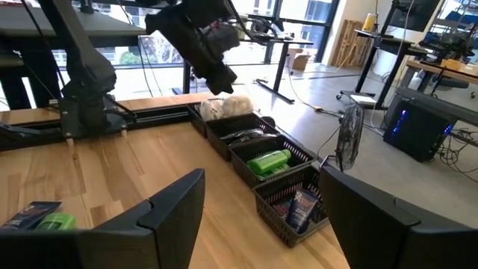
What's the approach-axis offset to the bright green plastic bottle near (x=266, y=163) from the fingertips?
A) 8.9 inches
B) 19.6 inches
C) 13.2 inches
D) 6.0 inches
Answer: C
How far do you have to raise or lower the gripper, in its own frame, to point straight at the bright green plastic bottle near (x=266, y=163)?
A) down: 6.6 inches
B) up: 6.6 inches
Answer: A
